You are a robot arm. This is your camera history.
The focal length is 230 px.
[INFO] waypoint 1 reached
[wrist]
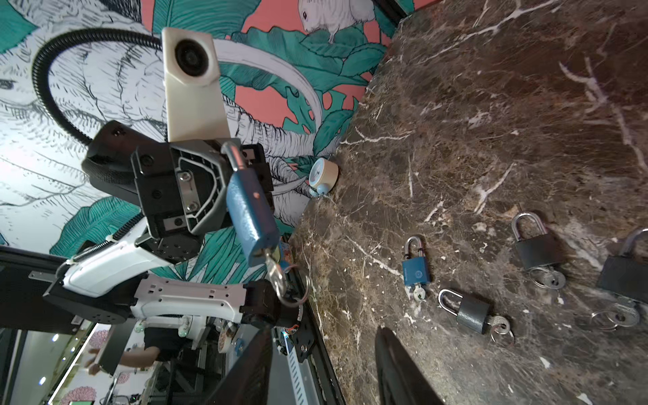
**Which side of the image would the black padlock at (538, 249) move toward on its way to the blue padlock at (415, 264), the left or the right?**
Left.

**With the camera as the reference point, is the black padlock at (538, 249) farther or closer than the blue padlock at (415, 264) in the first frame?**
Closer.

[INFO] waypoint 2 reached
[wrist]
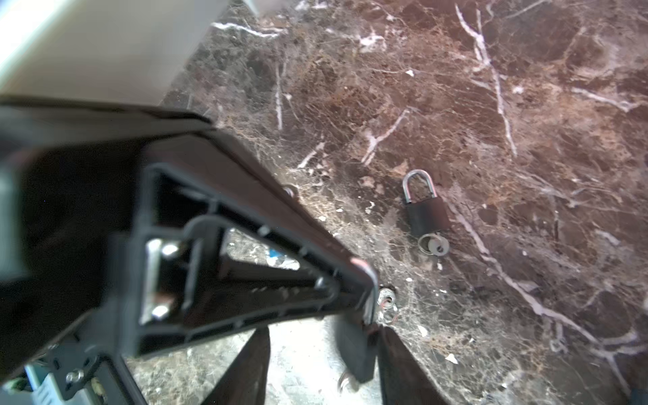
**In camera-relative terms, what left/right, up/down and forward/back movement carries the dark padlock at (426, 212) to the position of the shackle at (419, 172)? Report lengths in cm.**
0.0 cm left; 3.6 cm up; 1.4 cm forward.

